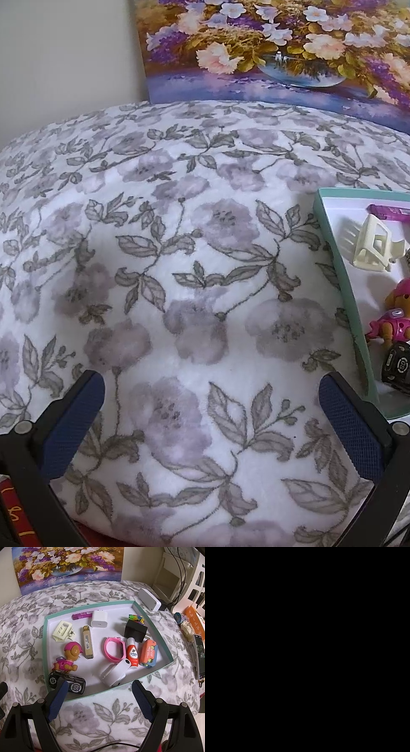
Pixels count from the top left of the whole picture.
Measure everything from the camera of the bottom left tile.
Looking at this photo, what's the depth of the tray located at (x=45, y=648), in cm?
20.0 centimeters.
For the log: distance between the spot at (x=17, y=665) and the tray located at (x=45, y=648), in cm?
11.5 centimeters.
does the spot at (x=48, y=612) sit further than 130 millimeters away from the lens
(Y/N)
Y.
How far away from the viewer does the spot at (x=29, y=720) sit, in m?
0.131 meters.
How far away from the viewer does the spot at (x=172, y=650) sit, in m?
0.243 meters.
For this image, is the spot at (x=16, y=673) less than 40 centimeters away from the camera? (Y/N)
Y.
